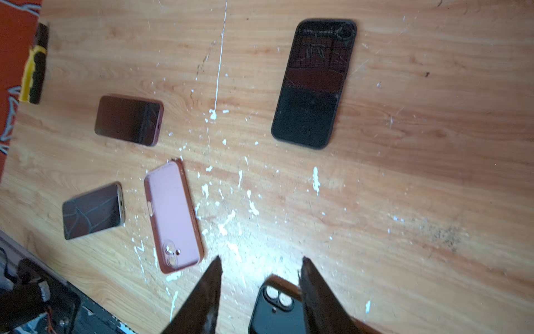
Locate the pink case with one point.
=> (173, 215)
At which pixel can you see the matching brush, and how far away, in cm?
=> I don't see the matching brush anywhere in the frame.
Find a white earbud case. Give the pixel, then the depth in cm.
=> There isn't a white earbud case in this view.
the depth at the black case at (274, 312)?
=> It's roughly 23.1 centimetres from the lens.
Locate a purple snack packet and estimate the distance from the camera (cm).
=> I can't tell, because I don't see any purple snack packet.
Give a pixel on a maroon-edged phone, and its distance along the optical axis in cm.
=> (128, 120), 32.8 centimetres
